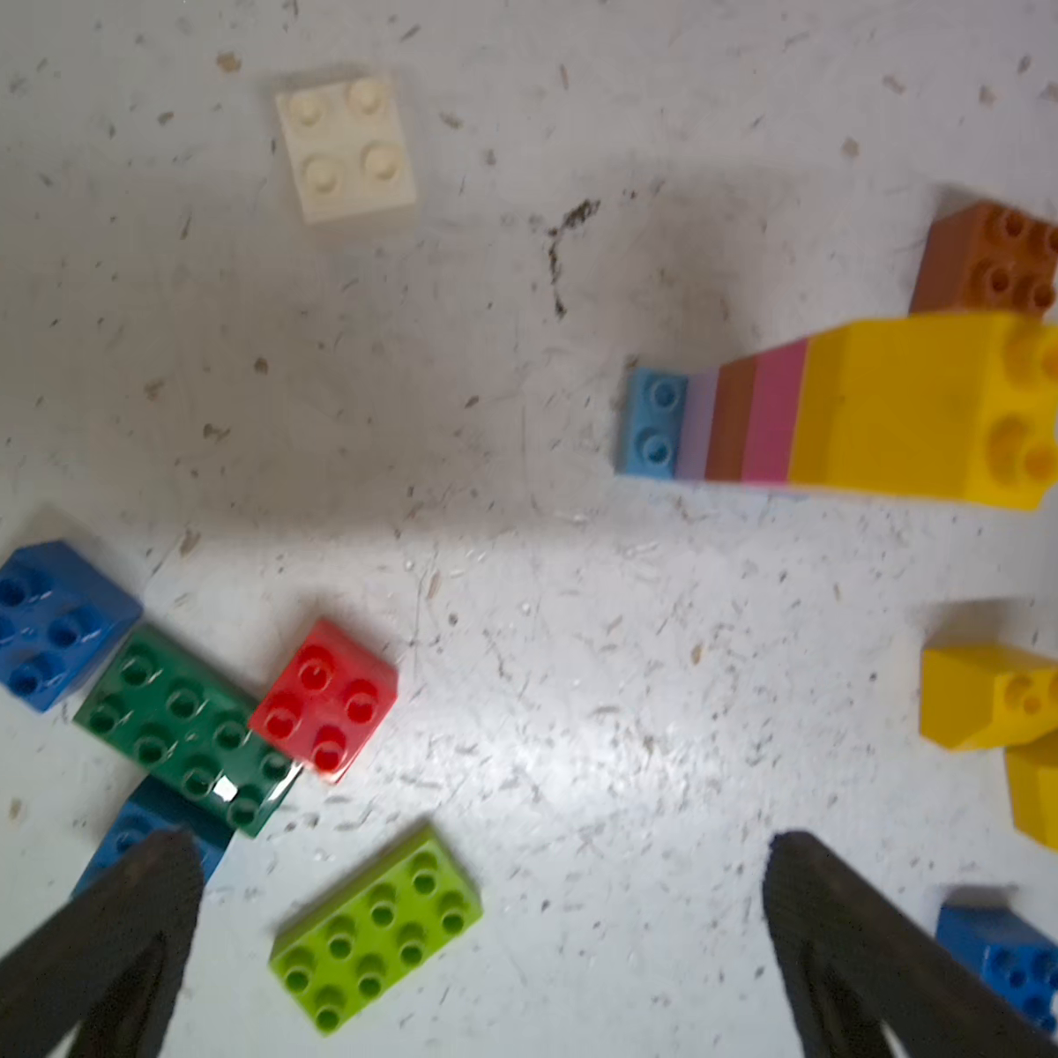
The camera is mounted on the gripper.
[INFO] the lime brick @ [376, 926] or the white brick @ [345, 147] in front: The white brick.
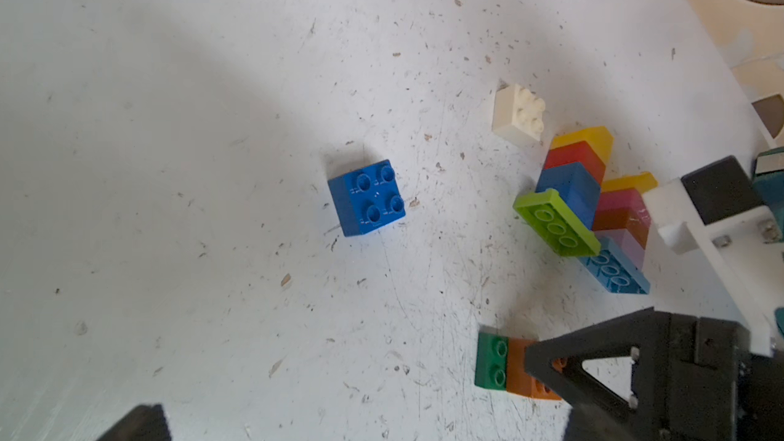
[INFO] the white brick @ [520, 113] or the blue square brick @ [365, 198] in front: The blue square brick.
